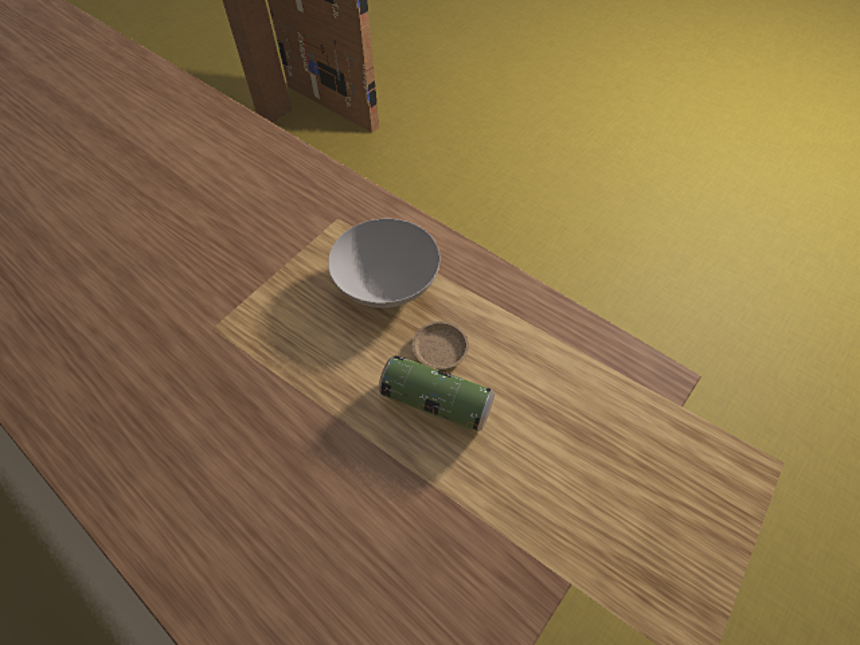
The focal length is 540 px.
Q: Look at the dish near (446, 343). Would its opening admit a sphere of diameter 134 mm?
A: no
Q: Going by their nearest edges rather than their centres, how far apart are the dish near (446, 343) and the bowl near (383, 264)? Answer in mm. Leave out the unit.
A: 37
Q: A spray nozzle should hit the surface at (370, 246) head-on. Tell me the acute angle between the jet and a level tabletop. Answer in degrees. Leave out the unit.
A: 50
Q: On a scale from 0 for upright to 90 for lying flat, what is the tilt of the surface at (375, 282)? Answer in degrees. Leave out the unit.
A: 90
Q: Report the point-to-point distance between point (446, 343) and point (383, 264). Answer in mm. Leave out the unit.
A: 168
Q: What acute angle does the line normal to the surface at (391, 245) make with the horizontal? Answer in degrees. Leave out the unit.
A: 52
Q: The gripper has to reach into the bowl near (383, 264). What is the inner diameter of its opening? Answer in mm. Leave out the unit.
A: 153
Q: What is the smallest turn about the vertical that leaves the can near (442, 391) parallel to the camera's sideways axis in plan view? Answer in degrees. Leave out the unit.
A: 22
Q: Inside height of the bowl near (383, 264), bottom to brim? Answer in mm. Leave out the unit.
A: 48
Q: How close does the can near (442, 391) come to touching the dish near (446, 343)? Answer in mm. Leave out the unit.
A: 13
